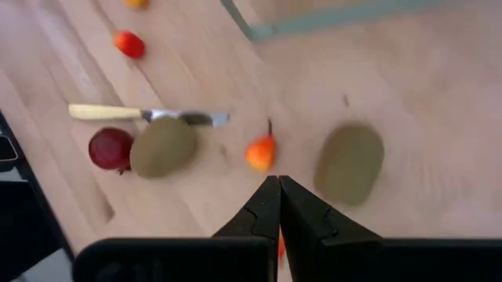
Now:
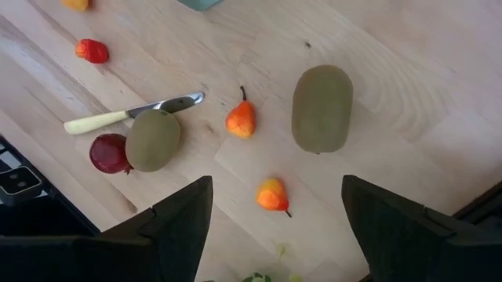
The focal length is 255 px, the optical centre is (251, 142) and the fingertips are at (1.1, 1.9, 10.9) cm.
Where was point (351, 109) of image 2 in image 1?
[379, 173]
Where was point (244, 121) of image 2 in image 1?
[265, 153]
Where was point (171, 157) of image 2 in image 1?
[174, 169]
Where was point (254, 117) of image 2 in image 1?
[275, 151]
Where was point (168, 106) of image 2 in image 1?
[187, 117]
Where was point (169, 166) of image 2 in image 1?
[169, 178]
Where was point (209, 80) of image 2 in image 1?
[238, 104]
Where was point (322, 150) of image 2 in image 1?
[342, 202]
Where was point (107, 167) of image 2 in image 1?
[104, 161]
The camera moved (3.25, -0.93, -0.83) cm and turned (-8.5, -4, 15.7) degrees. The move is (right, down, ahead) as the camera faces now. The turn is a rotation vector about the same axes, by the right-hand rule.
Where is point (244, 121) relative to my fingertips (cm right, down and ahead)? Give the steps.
Match in image 1: (265, 153)
Lens distortion: small
Without the rotation = (265, 153) rotated by (8.5, 4, -15.7) degrees = (280, 109)
Shift in x = 280 - 244 = 36 px
Pixels from centre = 280 - 251 = 29 px
Depth = (focal length · move right - pixels from centre · move ahead) / shift = (255 · 3.25 - 29 · (-0.83)) / 36 = (828.75 - (-24.07)) / 36 = 852.82 / 36 = 23.7 cm
Right of the camera = (x - centre x) · depth / focal length = (244 - 251) · 23.7 / 255 = -0.7 cm
Down from the camera = (y - centre y) · depth / focal length = (121 - 142) · 23.7 / 255 = -2.0 cm
From the fingertips = (right, down, depth) - fingertips = (-0.7, -2.0, 23.7) - (1.1, 1.9, 10.9) = (-1.8, -3.9, 12.8) cm
Between the fingers? no
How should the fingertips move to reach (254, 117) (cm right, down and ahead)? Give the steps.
Match in image 1: (275, 151)
Lens distortion: small
Without the rotation = (275, 151) rotated by (8.5, 4, -15.7) degrees = (290, 104)
Shift in x = 290 - 254 = 36 px
Pixels from centre = 290 - 251 = 39 px
Depth = (focal length · move right - pixels from centre · move ahead) / shift = (255 · 3.25 - 39 · (-0.83)) / 36 = (828.75 - (-32.37)) / 36 = 861.12 / 36 = 23.9 cm
Right of the camera = (x - centre x) · depth / focal length = (254 - 251) · 23.9 / 255 = 0.3 cm
Down from the camera = (y - centre y) · depth / focal length = (117 - 142) · 23.9 / 255 = -2.3 cm
From the fingertips = (right, down, depth) - fingertips = (0.3, -2.3, 23.9) - (1.1, 1.9, 10.9) = (-0.8, -4.2, 13.0) cm
Between the fingers? no
